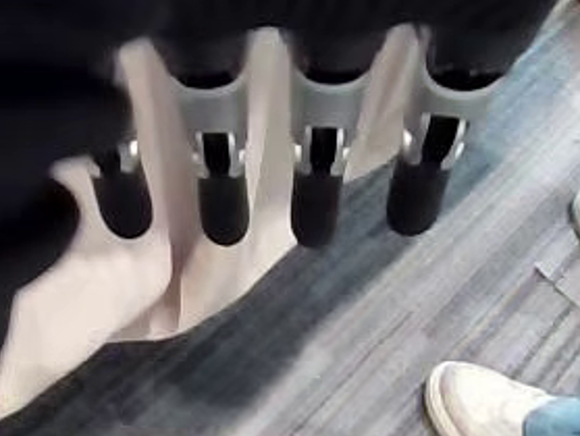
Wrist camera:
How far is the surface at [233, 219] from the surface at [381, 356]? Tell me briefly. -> They're about 0.495 meters apart.
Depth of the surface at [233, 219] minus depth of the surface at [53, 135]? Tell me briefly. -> Around 0.150 meters deeper.
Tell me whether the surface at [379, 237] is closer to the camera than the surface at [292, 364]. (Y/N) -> N.
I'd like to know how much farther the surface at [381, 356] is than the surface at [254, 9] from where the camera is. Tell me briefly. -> Approximately 0.594 meters.
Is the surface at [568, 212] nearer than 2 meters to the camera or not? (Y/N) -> Y.
